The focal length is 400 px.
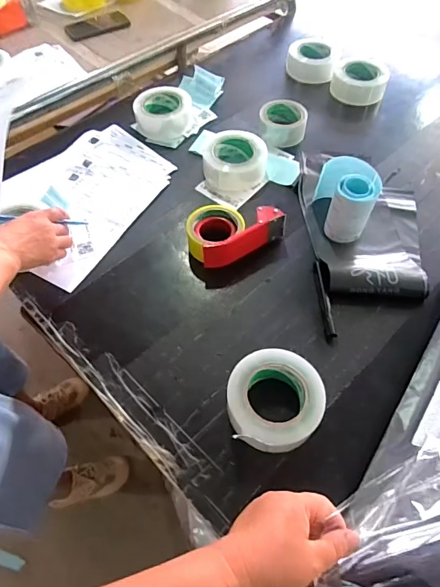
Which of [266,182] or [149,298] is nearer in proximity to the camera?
[149,298]

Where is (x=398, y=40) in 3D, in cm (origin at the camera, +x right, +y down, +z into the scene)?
(69.0, -97.7, 156.6)

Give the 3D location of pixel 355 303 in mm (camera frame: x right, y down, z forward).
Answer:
(227, 17, 678)

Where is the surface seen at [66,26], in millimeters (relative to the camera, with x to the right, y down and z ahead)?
(-417, -726, 1101)

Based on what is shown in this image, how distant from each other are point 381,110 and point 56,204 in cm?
78.8

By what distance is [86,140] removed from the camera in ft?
2.887

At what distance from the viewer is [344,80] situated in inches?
38.20

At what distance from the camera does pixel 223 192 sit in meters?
0.792

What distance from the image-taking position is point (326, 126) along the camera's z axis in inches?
41.52

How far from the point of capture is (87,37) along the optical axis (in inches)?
42.89

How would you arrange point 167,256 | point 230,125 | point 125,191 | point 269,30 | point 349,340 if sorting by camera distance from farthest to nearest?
point 269,30, point 230,125, point 125,191, point 167,256, point 349,340

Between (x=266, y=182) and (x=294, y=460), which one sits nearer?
(x=294, y=460)

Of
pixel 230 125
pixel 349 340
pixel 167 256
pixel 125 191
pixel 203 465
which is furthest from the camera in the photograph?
pixel 230 125

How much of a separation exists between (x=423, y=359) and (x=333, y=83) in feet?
2.423

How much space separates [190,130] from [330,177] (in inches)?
14.30

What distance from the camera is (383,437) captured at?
0.523m

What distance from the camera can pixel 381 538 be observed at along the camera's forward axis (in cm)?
40.6

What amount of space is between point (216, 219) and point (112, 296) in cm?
21.8

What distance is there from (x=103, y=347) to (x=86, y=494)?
2.863ft

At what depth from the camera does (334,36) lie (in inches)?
60.00

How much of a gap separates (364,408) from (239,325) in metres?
0.212

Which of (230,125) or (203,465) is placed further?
(230,125)

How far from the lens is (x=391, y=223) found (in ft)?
2.484
